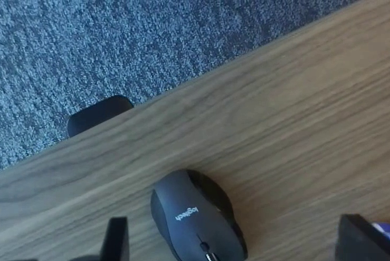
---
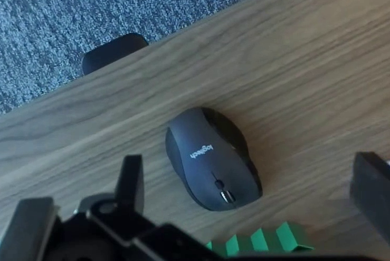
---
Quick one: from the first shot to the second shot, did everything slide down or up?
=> up
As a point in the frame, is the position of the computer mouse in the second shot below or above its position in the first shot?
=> above
